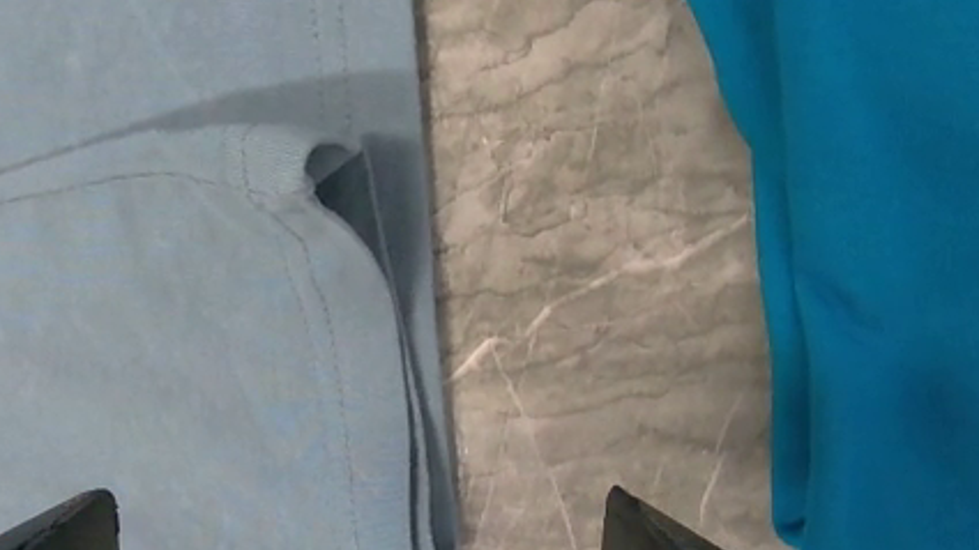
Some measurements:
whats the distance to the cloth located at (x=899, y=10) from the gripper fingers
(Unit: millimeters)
Estimated at 126 millimeters.
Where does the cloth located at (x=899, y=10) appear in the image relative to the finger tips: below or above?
The cloth located at (x=899, y=10) appears above the finger tips in the image.
